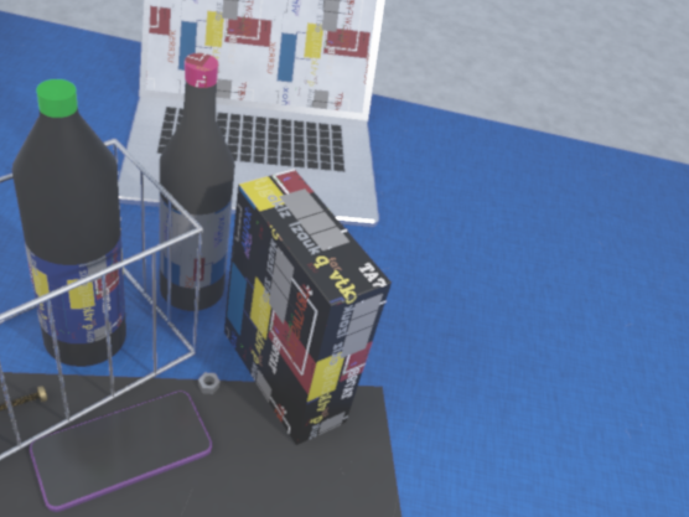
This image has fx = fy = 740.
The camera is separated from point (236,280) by 753 millimeters.
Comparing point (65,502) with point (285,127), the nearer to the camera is point (65,502).
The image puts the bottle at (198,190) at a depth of 718 millimeters.
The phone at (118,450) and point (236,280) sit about 200 millimeters from each other.
